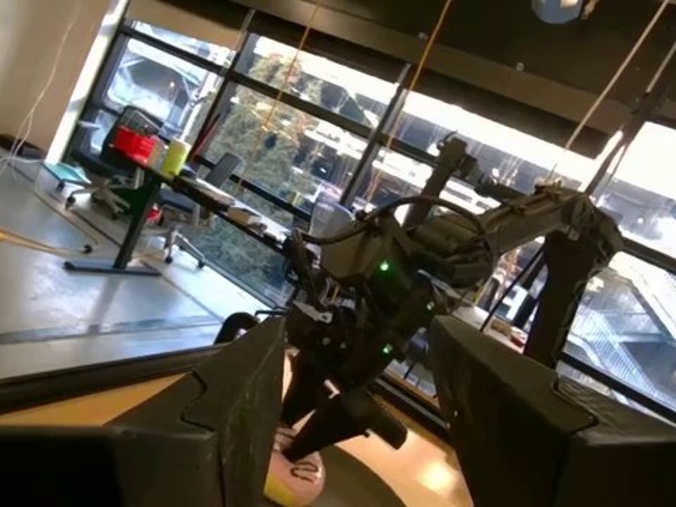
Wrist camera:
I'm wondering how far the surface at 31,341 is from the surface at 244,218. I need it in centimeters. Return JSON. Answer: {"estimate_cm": 91}
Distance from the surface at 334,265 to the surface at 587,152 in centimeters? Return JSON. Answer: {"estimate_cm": 271}
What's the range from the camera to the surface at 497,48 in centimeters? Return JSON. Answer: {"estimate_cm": 263}
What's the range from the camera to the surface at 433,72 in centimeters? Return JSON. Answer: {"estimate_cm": 290}
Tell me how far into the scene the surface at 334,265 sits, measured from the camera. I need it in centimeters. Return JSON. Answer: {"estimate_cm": 41}
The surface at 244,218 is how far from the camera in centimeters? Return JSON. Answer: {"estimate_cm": 193}
